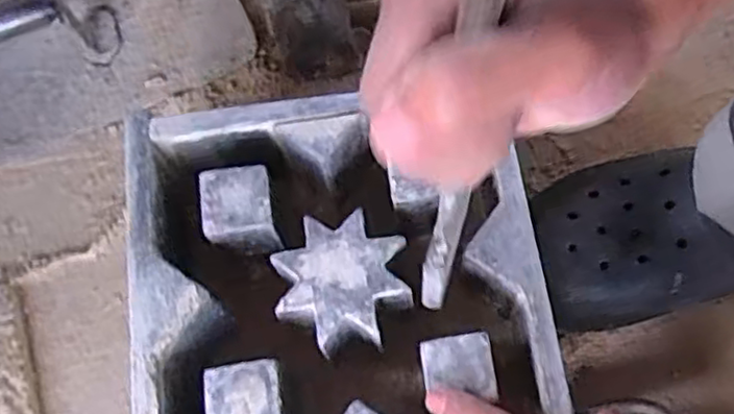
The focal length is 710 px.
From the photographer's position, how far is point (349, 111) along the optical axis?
443 mm

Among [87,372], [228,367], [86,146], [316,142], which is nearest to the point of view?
[228,367]

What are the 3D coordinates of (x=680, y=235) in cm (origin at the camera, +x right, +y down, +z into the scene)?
(20.7, 1.9, 45.0)

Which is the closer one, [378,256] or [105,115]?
[378,256]

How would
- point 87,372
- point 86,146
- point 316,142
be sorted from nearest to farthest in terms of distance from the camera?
point 316,142, point 87,372, point 86,146

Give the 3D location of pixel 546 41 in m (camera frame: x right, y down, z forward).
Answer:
(0.046, -0.043, 0.180)

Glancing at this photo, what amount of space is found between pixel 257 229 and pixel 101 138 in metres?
0.227

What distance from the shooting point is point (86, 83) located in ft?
1.991

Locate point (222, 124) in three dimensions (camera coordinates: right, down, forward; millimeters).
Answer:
(-85, -49, 447)

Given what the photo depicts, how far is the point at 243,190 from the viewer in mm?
428

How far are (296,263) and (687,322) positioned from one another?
0.295 metres

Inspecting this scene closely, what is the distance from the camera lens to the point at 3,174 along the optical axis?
582 mm

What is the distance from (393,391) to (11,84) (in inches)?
15.33

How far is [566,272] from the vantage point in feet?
1.511

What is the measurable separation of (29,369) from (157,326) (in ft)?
0.590

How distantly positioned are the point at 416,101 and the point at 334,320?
0.758 feet

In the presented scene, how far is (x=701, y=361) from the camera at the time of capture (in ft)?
1.619

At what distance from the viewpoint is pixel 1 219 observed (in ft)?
1.880

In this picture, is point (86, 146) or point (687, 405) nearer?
point (687, 405)

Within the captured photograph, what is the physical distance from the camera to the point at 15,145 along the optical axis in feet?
1.921

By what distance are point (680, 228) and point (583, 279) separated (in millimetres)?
74

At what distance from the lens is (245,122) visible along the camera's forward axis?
17.59 inches

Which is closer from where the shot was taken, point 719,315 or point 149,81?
point 719,315
